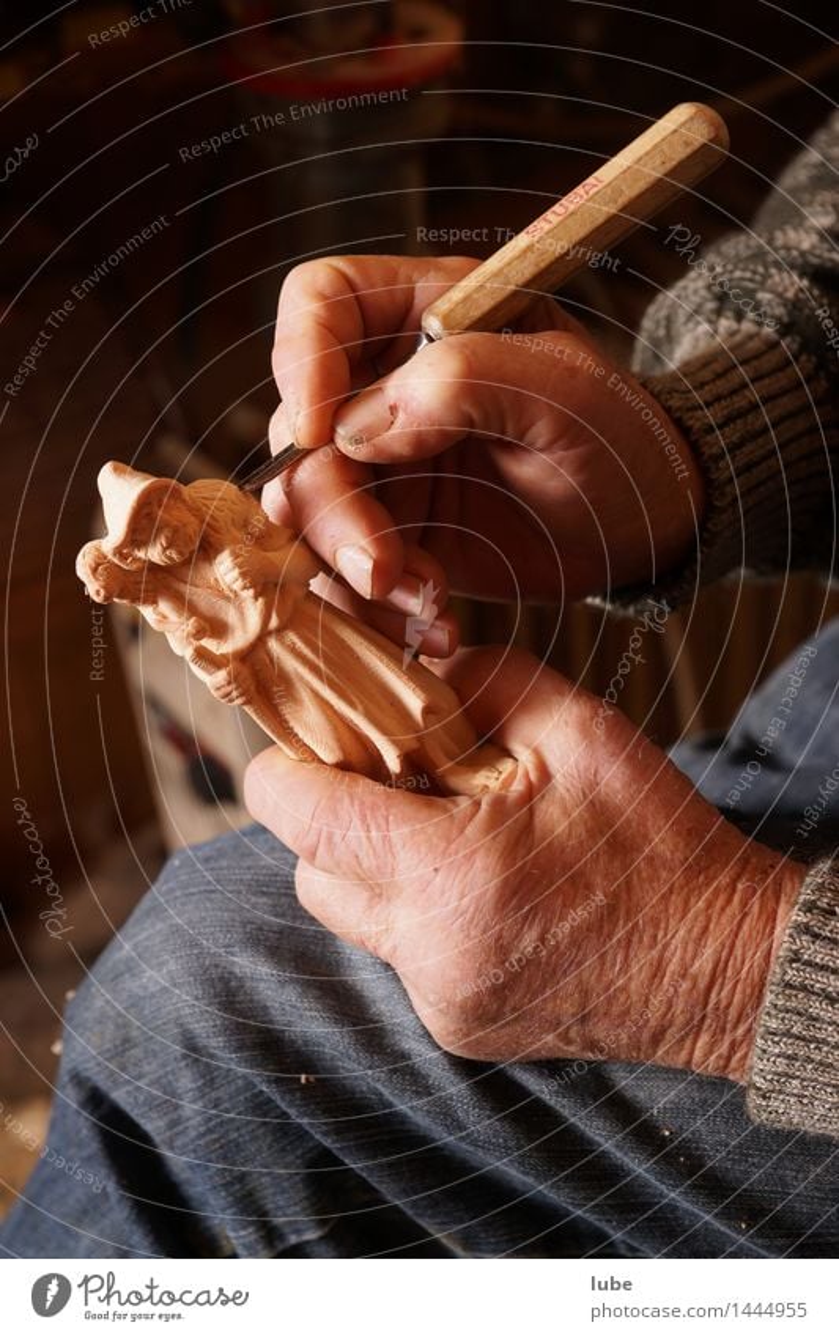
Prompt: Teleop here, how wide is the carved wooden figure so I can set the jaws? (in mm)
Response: 41

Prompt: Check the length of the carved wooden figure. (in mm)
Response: 120

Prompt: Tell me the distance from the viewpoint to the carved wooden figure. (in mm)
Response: 505

